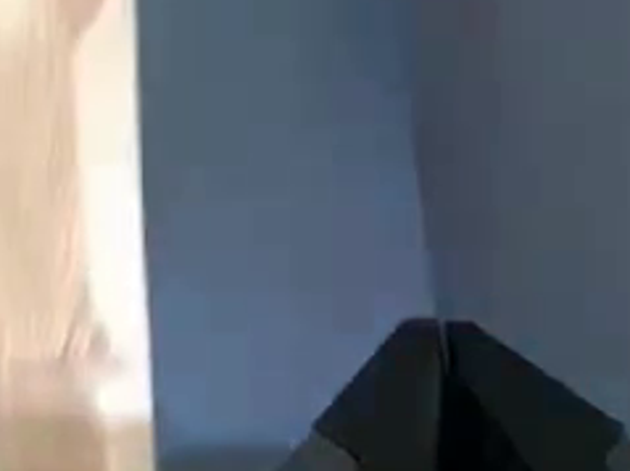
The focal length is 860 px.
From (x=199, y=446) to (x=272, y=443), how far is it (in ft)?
0.066

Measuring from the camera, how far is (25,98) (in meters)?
0.202

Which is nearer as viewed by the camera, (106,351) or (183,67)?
(183,67)

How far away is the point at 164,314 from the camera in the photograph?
8.66 inches

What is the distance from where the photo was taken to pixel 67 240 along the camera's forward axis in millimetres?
214

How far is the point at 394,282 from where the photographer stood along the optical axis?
211 millimetres

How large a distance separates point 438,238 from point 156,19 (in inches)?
3.25

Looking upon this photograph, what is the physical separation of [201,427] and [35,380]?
0.045 m

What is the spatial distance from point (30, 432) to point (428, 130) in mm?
134

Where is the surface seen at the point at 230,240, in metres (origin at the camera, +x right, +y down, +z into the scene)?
(-0.020, 0.001, 0.211)

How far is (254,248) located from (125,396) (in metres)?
0.056

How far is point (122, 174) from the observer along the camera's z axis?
207 millimetres

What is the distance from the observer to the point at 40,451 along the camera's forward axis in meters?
0.237

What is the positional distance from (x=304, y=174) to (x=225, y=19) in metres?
0.040

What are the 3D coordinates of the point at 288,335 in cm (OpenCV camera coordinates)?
(-0.6, 2.5, 21.9)

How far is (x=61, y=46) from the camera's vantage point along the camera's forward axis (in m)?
0.197

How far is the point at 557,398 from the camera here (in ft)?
0.258

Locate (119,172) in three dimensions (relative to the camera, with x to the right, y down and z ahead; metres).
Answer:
(-0.046, -0.015, 0.207)

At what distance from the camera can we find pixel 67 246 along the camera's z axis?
215mm

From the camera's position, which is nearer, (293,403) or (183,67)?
(183,67)
